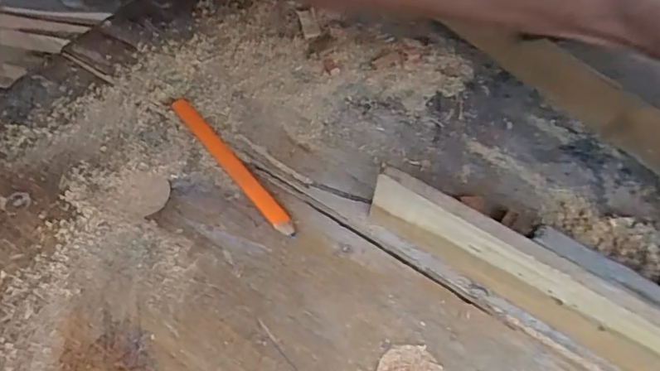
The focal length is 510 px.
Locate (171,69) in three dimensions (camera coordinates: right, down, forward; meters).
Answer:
(-0.122, -0.089, 0.393)

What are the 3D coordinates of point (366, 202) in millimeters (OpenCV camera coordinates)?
(23, 11, 326)

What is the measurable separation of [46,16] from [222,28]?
1153 millimetres

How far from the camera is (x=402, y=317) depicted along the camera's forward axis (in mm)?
285

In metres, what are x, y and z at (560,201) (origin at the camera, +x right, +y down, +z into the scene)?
(0.147, 0.010, 0.327)

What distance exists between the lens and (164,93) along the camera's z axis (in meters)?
0.378

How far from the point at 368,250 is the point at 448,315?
0.058m

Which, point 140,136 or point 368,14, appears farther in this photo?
point 368,14

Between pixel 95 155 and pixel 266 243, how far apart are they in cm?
13.8

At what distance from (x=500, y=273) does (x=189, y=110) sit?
0.764 ft

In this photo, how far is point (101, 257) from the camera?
30.5 centimetres

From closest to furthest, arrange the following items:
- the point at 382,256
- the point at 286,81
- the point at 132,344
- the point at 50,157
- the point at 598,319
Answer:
the point at 598,319 → the point at 132,344 → the point at 382,256 → the point at 50,157 → the point at 286,81

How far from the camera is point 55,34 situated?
1.323m

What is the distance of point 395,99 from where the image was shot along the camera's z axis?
377mm

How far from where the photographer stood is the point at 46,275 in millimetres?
299

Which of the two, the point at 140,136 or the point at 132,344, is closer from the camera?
the point at 132,344

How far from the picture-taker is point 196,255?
30.6 centimetres

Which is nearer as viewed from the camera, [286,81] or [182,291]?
[182,291]

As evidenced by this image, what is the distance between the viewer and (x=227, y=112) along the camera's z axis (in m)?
0.369

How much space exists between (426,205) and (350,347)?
0.087 meters

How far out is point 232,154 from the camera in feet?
1.136

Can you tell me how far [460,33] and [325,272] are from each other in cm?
22.7

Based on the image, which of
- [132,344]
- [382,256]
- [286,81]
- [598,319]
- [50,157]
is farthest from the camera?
[286,81]
